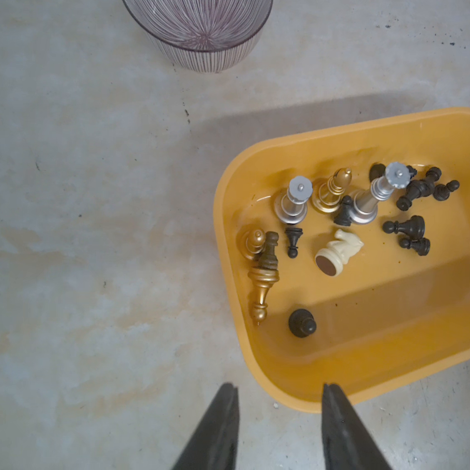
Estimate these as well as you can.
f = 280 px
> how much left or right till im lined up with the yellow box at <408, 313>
My estimate is 120 millimeters right.
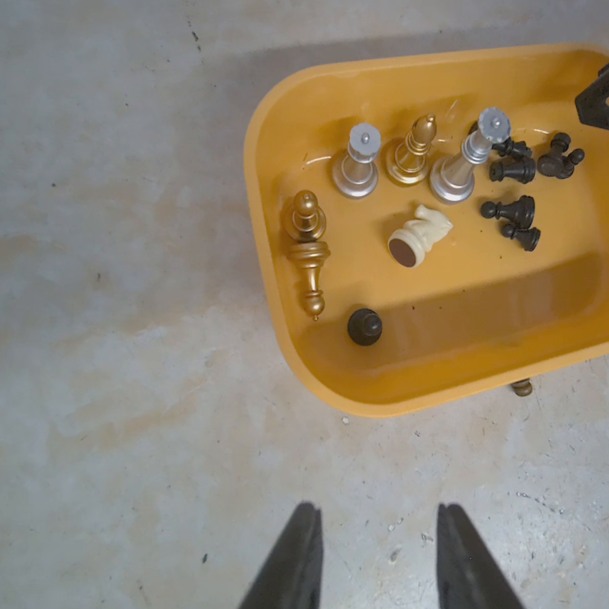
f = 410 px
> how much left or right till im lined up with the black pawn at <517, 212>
My estimate is 100 millimeters right.
